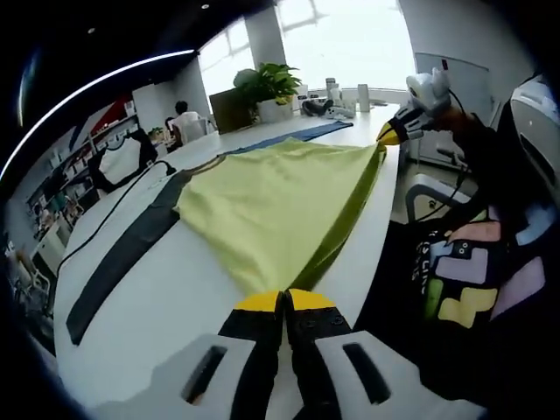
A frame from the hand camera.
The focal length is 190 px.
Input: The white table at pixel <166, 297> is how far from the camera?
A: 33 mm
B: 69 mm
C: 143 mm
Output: C
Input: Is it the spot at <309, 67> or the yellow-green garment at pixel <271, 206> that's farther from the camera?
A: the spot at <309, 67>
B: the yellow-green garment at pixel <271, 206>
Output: A
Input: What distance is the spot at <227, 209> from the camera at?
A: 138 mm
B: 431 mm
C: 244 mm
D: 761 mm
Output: C
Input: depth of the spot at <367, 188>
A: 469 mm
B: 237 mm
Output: B
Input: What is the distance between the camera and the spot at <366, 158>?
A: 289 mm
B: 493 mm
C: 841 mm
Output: A
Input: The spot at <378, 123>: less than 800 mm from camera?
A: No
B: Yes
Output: B
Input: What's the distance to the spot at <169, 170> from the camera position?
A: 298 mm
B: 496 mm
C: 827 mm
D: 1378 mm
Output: B
